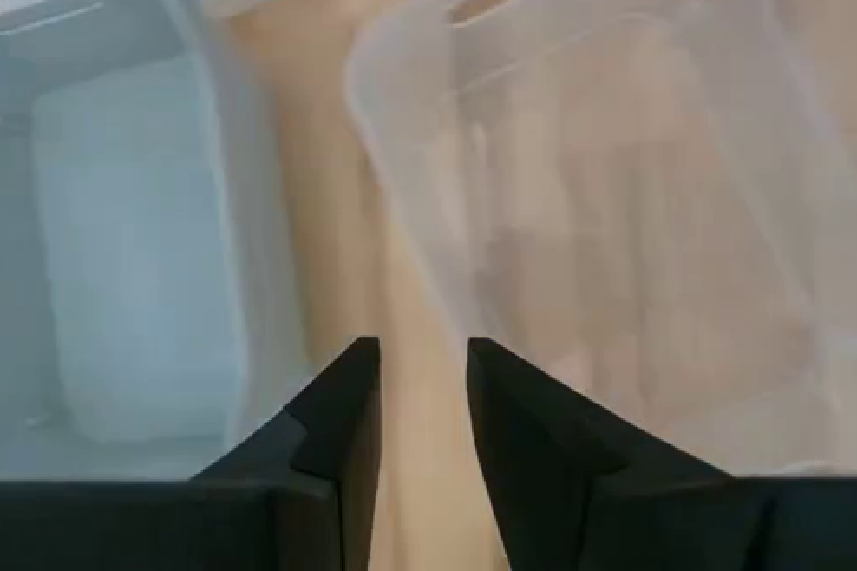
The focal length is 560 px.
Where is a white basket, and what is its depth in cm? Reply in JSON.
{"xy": [634, 205], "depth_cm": 24.5}
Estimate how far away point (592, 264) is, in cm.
25.0
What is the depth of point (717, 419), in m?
0.240
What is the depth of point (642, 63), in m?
0.243
